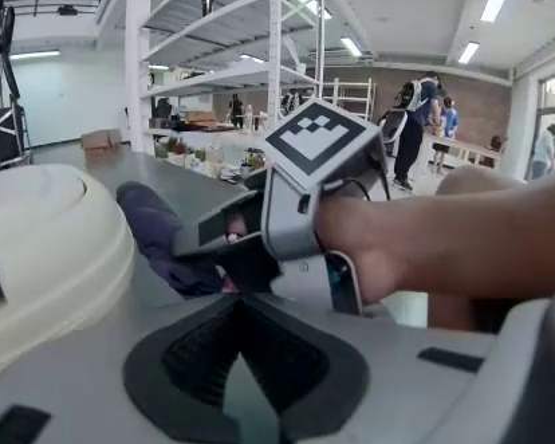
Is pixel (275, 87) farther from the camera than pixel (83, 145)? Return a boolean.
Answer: False
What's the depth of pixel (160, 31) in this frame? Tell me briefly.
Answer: 1.50 metres, roughly.
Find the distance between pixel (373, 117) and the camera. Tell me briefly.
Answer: Somewhere near 5.18 metres.
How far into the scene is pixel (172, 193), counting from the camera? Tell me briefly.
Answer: Close to 1.10 metres.
